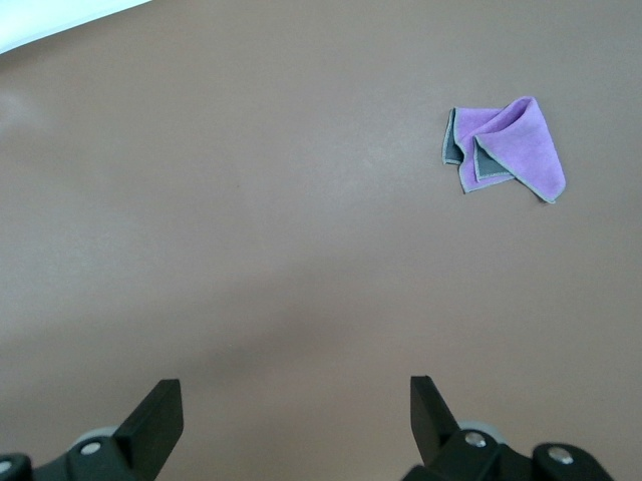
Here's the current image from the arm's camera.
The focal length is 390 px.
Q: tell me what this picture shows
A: it's a view down past two black gripper fingers at a smooth beige-grey surface, with a crumpled purple cloth with grey parts lying toward the upper right and a bright white shape in the top left corner.
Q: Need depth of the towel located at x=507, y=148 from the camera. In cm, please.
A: roughly 58.5 cm
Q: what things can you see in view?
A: a folded purple and grey cloth, two black gripper fingers, a plain beige-grey surface and a bright white patch in the top left corner.
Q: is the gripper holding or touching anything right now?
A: no, the gripper is open and isn't holding or touching anything.
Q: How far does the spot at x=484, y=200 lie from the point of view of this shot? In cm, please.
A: roughly 60.3 cm
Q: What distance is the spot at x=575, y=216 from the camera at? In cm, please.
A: roughly 59.9 cm
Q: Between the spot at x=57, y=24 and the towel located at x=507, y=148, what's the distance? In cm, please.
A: roughly 70.9 cm
